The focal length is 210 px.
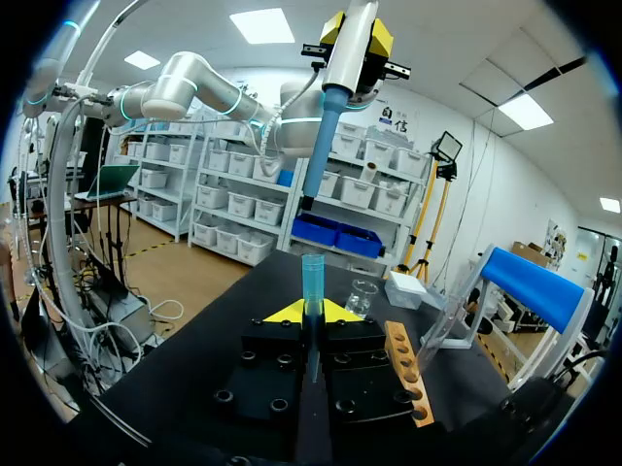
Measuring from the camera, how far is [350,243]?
1.844 m

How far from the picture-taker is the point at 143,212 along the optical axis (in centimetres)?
230.6

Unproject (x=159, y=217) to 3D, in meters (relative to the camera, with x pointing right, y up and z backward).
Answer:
(-2.190, 0.134, -2.283)

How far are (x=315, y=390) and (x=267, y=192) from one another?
235.2cm

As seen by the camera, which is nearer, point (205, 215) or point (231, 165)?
point (231, 165)

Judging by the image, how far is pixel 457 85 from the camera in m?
1.460

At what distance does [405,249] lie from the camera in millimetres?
1818

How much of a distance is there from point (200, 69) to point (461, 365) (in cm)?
95.0

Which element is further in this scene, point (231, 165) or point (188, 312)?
point (231, 165)

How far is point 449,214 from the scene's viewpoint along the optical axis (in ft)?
7.152

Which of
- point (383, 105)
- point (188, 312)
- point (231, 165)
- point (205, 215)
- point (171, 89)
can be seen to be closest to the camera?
point (171, 89)

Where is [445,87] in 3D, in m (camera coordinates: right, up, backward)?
(1.521, 1.632, -1.610)

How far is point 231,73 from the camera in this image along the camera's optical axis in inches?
90.39

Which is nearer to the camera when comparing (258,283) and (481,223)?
(258,283)

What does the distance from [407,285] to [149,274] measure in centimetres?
197.7

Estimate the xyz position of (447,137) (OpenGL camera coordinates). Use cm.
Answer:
(113.3, 77.3, -136.8)

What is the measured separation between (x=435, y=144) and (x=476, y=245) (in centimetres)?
169.5

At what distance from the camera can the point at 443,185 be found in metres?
2.135

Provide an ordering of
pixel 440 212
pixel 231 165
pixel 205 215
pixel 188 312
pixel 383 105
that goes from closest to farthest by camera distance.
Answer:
pixel 188 312 → pixel 440 212 → pixel 231 165 → pixel 383 105 → pixel 205 215

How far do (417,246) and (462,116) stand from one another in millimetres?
1944

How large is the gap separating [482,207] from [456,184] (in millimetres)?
559

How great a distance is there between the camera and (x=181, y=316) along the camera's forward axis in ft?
3.622

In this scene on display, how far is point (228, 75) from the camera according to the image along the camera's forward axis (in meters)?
2.305
